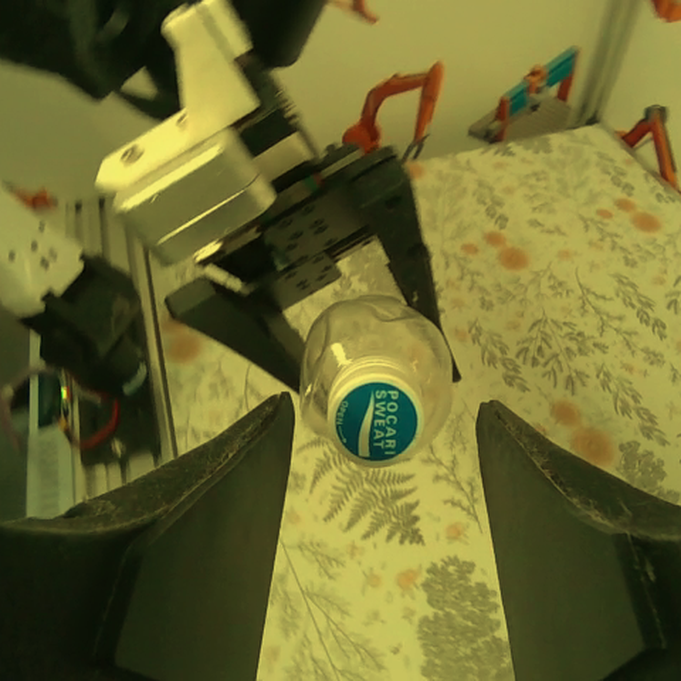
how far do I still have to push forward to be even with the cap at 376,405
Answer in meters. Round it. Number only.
0.01
